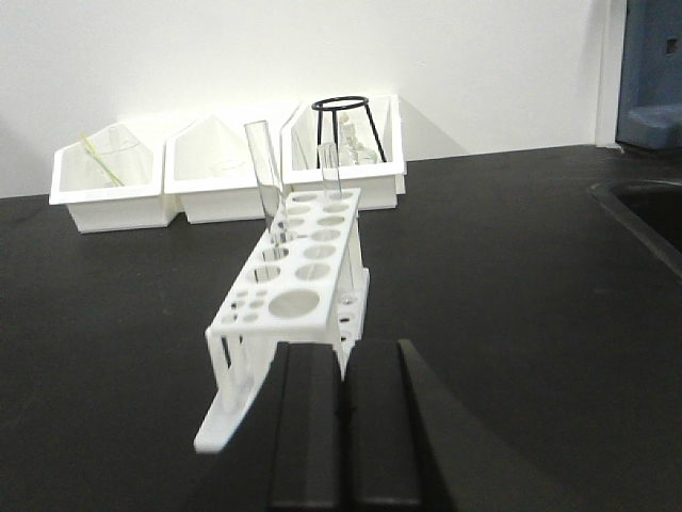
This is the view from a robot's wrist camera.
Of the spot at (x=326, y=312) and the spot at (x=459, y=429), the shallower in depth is the spot at (x=459, y=429).
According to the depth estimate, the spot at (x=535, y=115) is 836 millimeters from the camera.
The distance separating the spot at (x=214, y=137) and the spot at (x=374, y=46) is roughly 288 millimeters.
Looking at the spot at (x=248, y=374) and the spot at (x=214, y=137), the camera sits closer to the spot at (x=248, y=374).
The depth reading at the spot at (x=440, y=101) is 838 millimeters.
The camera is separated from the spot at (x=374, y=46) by 810 millimeters.
